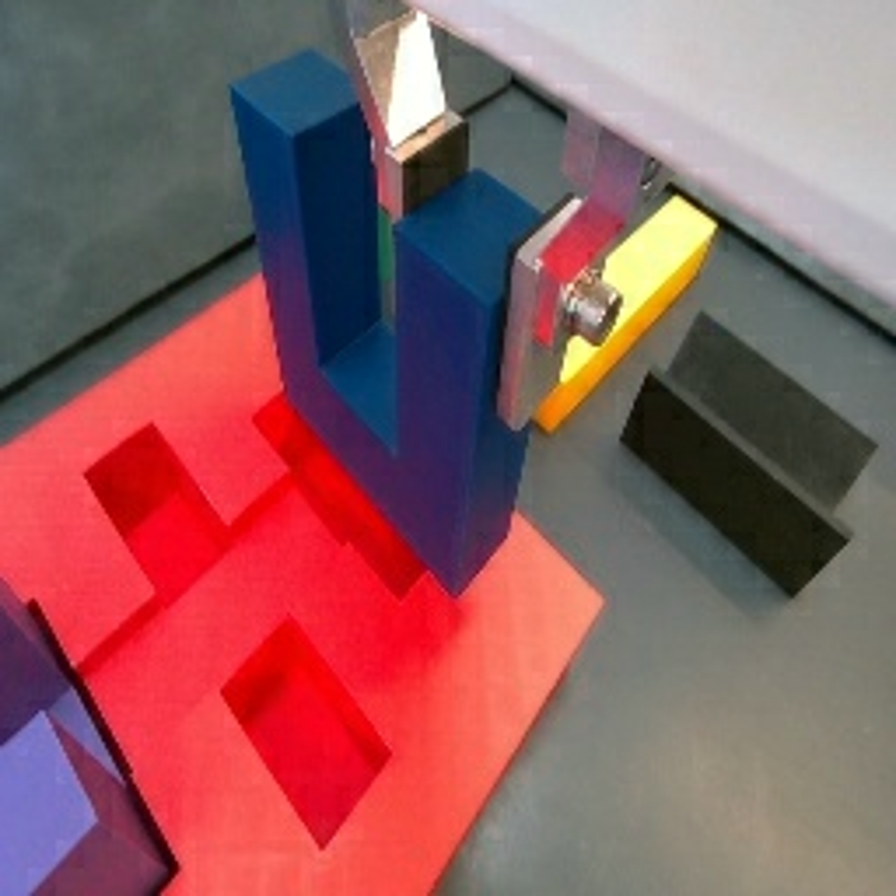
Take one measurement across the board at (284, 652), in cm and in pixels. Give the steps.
Actual size ≈ 23.3 cm
Opposite edges: (36, 427), (471, 822)
Apparent size = √((471 − 36)² + (822 − 427)²) = 588 px
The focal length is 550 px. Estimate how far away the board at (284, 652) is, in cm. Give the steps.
Distance from the camera = focal length × actual size / apparent size = 550 × 23.3 / 588 = 21.8 cm
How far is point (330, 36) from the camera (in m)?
0.439
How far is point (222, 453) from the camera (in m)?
0.256
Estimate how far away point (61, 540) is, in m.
0.228
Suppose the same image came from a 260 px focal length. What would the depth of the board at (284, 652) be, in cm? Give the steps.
Distance from the camera = focal length × actual size / apparent size = 260 × 23.3 / 588 = 10.3 cm
